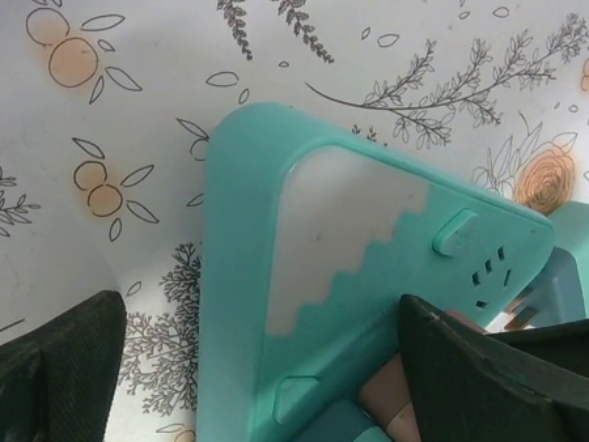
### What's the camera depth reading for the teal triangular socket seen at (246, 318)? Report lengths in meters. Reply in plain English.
Approximately 0.126 m.

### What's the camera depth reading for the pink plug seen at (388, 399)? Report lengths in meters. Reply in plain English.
Approximately 0.141 m.

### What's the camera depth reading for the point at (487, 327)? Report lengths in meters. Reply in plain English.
Approximately 0.239 m.

